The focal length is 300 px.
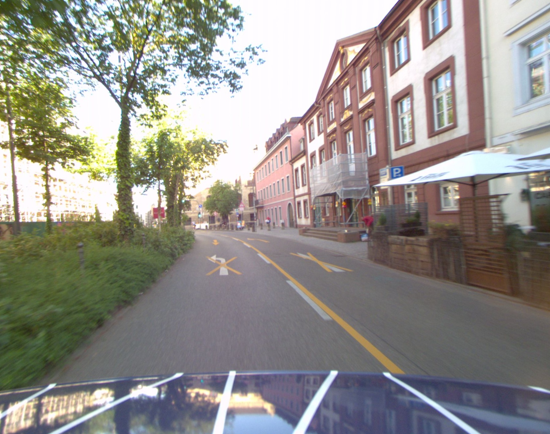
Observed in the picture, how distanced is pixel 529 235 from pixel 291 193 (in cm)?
3173

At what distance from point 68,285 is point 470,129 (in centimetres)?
1357

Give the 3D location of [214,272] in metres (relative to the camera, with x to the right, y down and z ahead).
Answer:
(-2.01, 1.78, 9.38)

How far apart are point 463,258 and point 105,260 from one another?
7521 mm

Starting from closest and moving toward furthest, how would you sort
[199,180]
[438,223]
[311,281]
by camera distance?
1. [311,281]
2. [438,223]
3. [199,180]

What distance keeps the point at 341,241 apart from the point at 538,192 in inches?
316

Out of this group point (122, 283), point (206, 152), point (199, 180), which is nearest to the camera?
point (122, 283)

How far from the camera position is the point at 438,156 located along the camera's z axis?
13.6m

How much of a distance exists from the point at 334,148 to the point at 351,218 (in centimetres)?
599

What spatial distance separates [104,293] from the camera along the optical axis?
15.4ft

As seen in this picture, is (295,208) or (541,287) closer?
(541,287)

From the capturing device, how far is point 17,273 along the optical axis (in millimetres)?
5947

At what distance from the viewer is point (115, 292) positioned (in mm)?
4995

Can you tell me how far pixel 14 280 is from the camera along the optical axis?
16.1ft

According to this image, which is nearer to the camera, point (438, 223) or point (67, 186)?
point (438, 223)

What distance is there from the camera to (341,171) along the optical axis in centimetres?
1804

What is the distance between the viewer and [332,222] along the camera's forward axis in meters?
23.4

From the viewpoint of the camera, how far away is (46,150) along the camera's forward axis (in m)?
13.0

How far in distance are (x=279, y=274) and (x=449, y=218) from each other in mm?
8090

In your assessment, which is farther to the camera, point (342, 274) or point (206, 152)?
point (206, 152)

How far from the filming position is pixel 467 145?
12.3 meters

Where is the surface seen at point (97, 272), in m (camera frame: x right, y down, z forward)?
(-3.52, 1.10, 5.47)

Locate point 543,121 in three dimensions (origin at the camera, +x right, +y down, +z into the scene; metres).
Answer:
(7.45, -2.70, 9.77)
